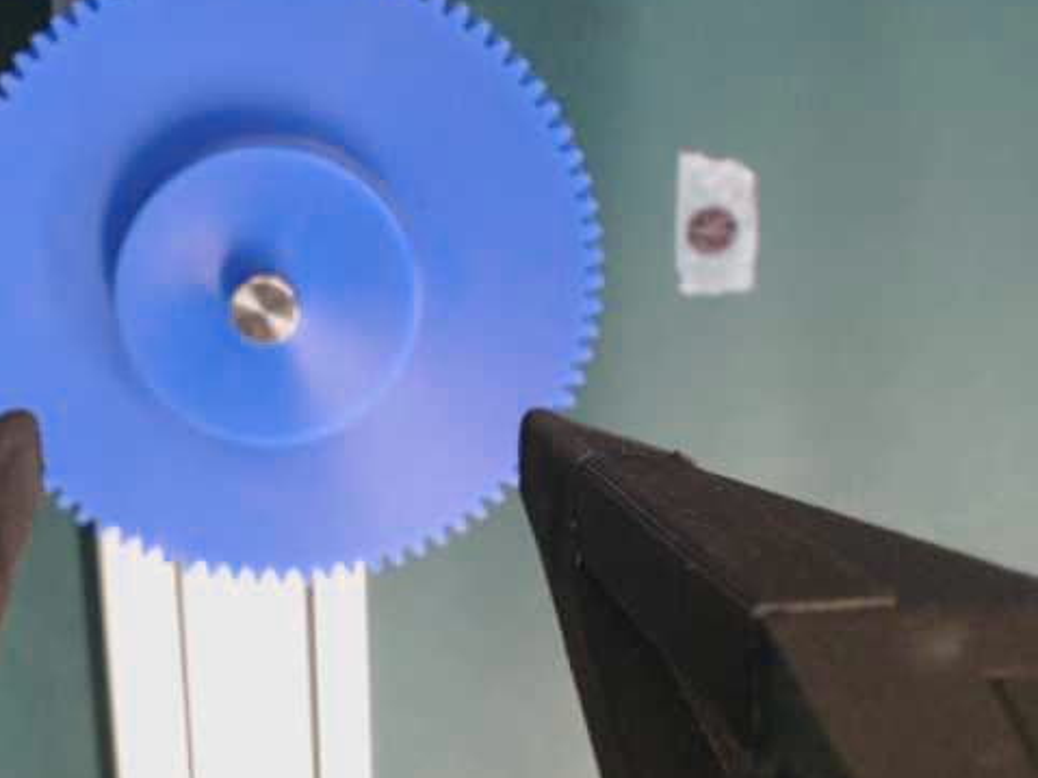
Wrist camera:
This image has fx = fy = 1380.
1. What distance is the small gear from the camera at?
The small gear sits about 263 mm away.
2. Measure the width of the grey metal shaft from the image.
12 mm or so.
